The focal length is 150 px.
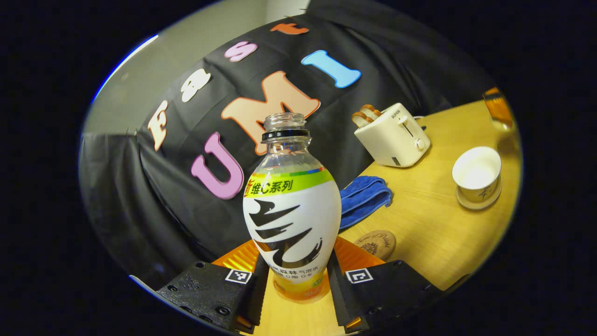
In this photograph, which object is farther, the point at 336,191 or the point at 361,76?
the point at 361,76

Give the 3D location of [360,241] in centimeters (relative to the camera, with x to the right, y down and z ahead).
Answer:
(10.5, 13.8, 21.3)

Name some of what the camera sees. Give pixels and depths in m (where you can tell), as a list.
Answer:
- water bottle (291, 210)
- round cork coaster (376, 243): 0.184 m
- white teacup (476, 174)

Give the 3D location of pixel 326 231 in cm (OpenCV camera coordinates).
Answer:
(1.6, 4.0, 7.9)

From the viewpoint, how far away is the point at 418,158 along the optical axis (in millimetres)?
284

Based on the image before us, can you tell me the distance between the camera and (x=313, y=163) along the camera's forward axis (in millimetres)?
87

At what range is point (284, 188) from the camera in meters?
0.072

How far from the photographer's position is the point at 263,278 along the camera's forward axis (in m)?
0.074

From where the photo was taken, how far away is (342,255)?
9.2cm

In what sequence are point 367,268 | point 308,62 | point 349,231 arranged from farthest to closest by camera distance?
point 308,62 → point 349,231 → point 367,268

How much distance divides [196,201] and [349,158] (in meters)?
0.754

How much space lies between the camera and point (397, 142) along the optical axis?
11.52 inches

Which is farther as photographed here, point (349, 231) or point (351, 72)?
point (351, 72)

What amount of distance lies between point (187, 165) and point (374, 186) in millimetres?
813

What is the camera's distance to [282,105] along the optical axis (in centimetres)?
55.3

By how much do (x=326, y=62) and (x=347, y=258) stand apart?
0.784 metres

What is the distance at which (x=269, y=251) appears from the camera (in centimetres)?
7.8

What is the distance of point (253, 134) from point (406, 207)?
57.7 cm
